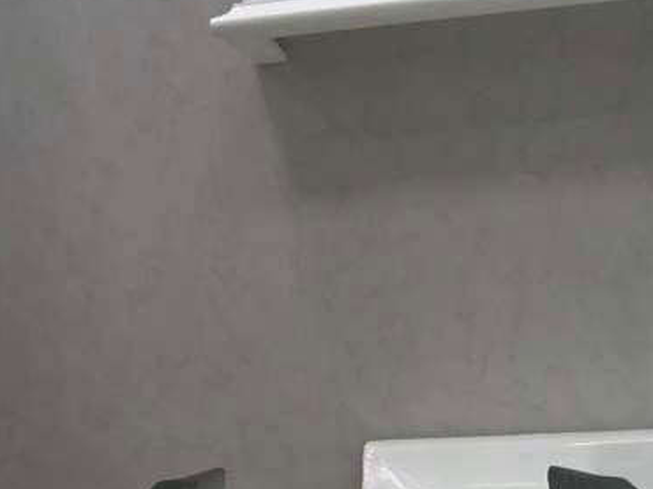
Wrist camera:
Could you estimate how far the point at (23, 94) is from the camera (millimetres)? Return JSON.
Answer: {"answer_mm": 711}
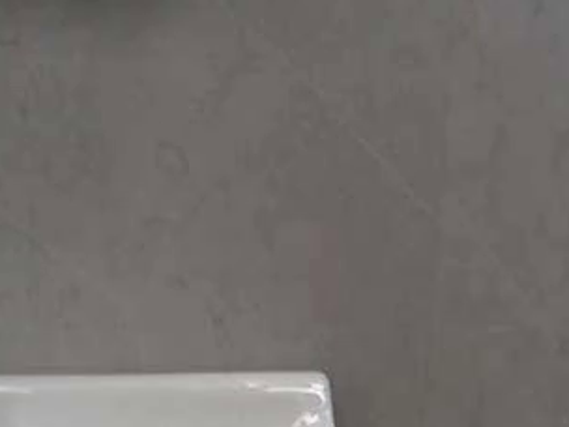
Could you estimate how far the point at (568, 160) is from the camera (millimetres)? Return JSON.
Answer: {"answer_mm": 547}
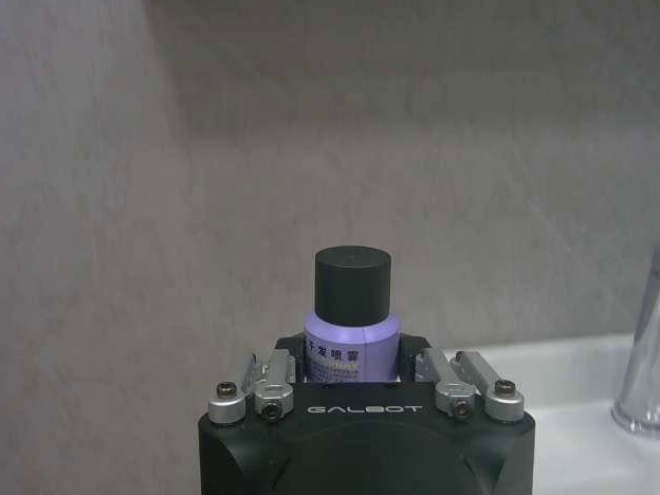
Could you estimate how far the point at (6, 236) is from the camera (millimetres)? Return JSON.
Answer: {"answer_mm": 397}
